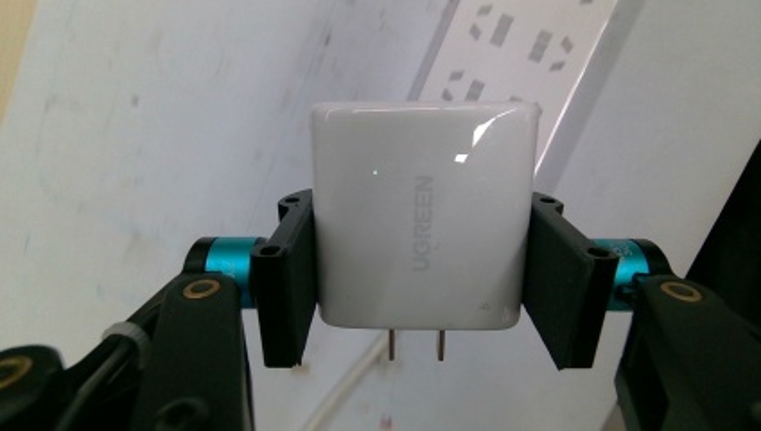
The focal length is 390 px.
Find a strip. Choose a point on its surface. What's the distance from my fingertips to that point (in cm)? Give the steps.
Where the fingertips would meet: pixel (413, 241), depth ≈ 11.4 cm
Strip: pixel (524, 54), depth ≈ 23.6 cm
Ahead = object depth - fingertip depth = 23.6 - 11.4 = 12.2 cm
Right of the fingertips ≈ 7.8 cm
Down from the fingertips ≈ -10.5 cm
Total distance = √(ahead² + right² + down²) = √(12.2² + 7.8² + (-10.5)²) = 17.9 cm
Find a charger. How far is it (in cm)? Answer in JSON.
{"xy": [422, 216], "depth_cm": 9.0}
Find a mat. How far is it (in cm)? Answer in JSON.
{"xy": [135, 135], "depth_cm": 28.8}
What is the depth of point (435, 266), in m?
0.092
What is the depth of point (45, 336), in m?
0.308
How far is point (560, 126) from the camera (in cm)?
26.5
